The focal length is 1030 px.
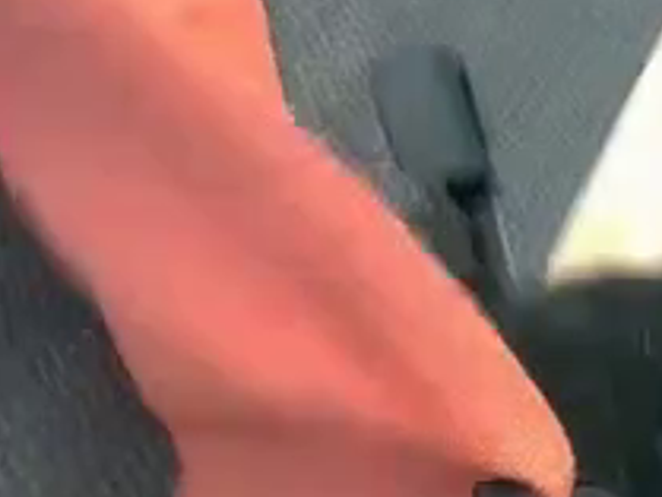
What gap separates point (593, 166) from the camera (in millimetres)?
402

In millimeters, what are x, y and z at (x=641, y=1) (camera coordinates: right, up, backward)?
(136, 108, -447)

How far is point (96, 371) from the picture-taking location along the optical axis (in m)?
0.27

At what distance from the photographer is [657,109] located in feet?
1.44

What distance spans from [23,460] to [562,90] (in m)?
0.25

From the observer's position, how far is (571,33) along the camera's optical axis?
0.41 metres

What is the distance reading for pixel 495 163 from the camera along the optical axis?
1.209 ft

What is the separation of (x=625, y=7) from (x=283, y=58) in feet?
0.61

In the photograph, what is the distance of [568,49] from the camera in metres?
0.41

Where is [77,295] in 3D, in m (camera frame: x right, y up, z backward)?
(-0.063, -0.013, -0.268)

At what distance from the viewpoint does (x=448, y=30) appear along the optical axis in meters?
0.37

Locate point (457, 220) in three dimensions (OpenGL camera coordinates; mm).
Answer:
(32, 7, -253)

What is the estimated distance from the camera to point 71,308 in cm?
26.6

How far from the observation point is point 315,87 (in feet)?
1.08
